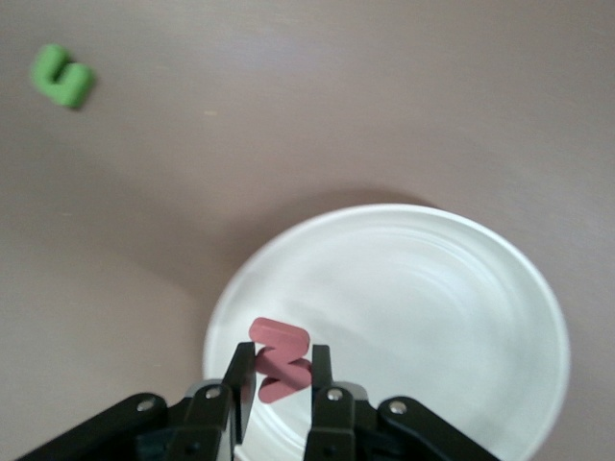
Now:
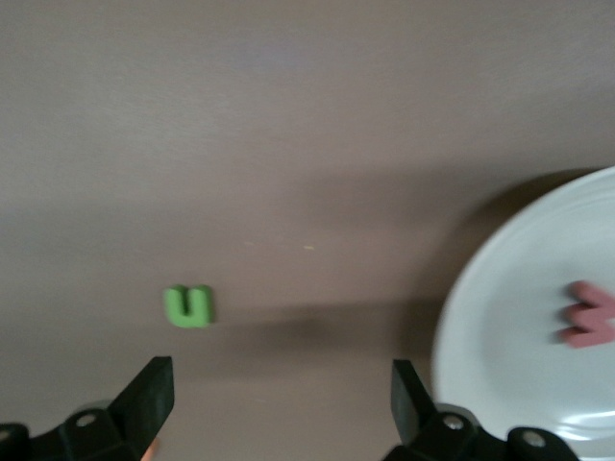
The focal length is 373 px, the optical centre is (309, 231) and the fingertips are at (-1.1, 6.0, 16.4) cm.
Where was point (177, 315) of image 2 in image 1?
[41, 74]
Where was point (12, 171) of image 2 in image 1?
out of view
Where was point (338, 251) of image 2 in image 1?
[232, 135]
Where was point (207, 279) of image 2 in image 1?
[100, 67]
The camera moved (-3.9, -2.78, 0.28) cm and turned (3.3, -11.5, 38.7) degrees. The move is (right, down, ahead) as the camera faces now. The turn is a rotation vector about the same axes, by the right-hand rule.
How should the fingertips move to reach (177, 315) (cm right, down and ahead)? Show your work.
Match in image 1: (41, 74)
Lens distortion: small
Corrected for the turn = (41, 74) rotated by (-3.3, 11.5, -38.7) degrees = (113, 267)
Shift in x = 113 - 177 = -64 px
Pixels from centre = 113 - 309 = -196 px
Depth = (focal length * move right - pixels from centre * move ahead) / shift = (373 * (-3.9) - (-196) * 0.28) / (-64) = (-1454.7 - (-54.88)) / (-64) = -1399.82 / (-64) = 21.9 cm
Right of the camera = (x - centre x) * depth / focal length = (177 - 309) * 21.9 / 373 = -7.8 cm
Down from the camera = (y - centre y) * depth / focal length = (315 - 231) * 21.9 / 373 = 4.9 cm
From the fingertips = (right, down, depth) - fingertips = (-7.8, 4.9, 21.9) - (-1.1, 6.0, 16.4) = (-6.7, -1.1, 5.5) cm
Between the fingers? no
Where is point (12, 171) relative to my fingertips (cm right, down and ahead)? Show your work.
Match in image 1: out of view, so can't triangulate
Depth ~ 21.0 cm
Right of the camera ~ -16.9 cm
Down from the camera ~ -3.5 cm
From the fingertips = (right, down, depth) - fingertips = (-16.9, -3.5, 21.0) - (-1.1, 6.0, 16.4) = (-15.8, -9.5, 4.6) cm
Between the fingers? no
